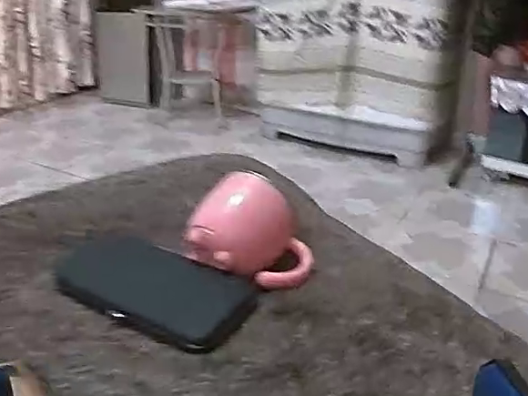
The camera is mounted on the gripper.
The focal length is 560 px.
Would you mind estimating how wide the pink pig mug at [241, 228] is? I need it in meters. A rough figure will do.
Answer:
The estimated width of the pink pig mug at [241, 228] is 0.10 m.
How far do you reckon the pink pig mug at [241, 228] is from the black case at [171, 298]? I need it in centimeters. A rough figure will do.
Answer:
The direct distance between the pink pig mug at [241, 228] and the black case at [171, 298] works out to 8 cm.
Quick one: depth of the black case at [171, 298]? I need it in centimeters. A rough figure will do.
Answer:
From where the picture was taken, the black case at [171, 298] is about 41 cm away.
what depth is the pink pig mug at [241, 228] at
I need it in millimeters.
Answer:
The estimated depth of the pink pig mug at [241, 228] from the camera is 434 mm.
